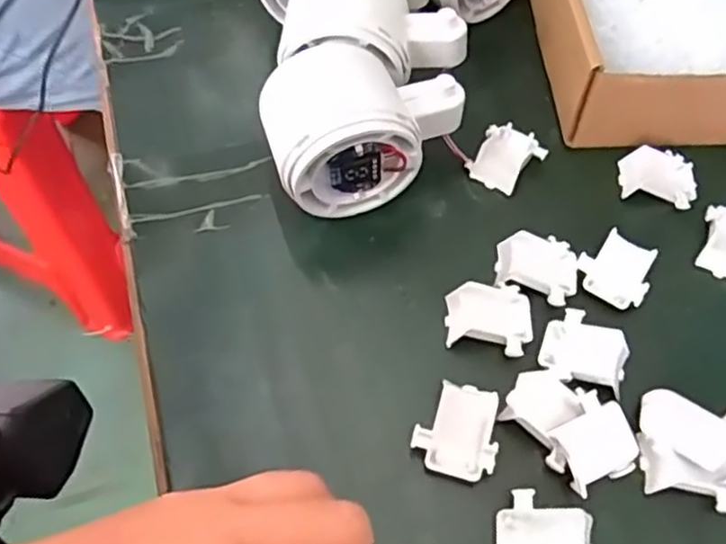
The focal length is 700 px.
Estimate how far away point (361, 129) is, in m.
0.27
